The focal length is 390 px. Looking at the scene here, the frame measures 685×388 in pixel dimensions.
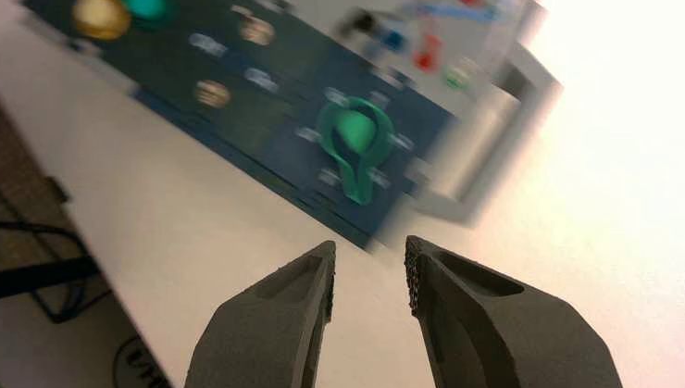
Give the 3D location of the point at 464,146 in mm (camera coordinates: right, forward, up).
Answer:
(109, 349, 42)

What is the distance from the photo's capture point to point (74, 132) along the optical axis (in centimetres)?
36.2

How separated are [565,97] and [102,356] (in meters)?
0.661

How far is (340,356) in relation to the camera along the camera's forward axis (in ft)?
1.133

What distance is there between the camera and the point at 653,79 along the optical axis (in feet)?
1.142

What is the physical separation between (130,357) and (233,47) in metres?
0.542

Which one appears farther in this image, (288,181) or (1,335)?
(1,335)

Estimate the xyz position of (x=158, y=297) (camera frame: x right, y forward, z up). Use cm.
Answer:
(-16.4, 35.3, -9.3)

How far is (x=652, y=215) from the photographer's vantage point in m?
0.342

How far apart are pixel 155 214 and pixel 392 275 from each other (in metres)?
0.220

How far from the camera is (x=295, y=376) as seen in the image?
0.069m

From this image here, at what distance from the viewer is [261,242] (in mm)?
352

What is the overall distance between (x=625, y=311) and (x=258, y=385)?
0.381 m

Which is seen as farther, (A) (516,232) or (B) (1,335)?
(B) (1,335)

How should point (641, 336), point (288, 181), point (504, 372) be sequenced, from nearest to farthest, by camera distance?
point (504, 372), point (288, 181), point (641, 336)

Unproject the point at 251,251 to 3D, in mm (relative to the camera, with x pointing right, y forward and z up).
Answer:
(-81, 352, -51)

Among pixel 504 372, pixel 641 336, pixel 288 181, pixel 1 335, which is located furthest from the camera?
pixel 1 335

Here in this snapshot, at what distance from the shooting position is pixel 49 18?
0.910 ft

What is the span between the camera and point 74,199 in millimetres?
359

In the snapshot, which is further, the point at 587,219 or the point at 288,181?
the point at 587,219

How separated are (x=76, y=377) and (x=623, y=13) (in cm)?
73.6

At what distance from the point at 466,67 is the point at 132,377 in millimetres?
616

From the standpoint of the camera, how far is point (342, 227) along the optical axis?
264 mm
